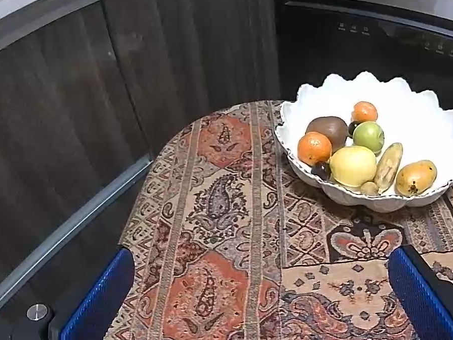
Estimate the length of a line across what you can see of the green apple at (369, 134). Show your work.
Physical size ≈ 4.8 cm
Edge pixels: (354, 128), (384, 141)
Apparent size = √((384 - 354)² + (141 - 128)²) = 33 px
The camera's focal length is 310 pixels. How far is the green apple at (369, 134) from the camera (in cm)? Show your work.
Distance from the camera = focal length × physical size / apparent size = 310 × 4.8 / 33 = 45.1 cm
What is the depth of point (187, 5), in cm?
53.2
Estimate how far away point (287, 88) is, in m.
0.819
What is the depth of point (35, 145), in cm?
37.8
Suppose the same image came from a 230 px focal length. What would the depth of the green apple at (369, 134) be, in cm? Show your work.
Distance from the camera = focal length × physical size / apparent size = 230 × 4.8 / 33 = 33.5 cm
